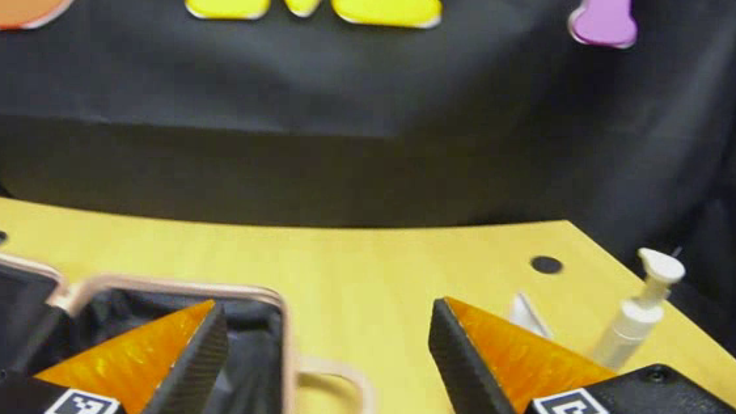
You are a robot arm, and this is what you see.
the spot at 658,189 camera depth:
694 millimetres.
estimated depth of the spot at 161,406:
80 millimetres.
the spot at 59,46 to the spot at 503,89 straight line:
646 millimetres.
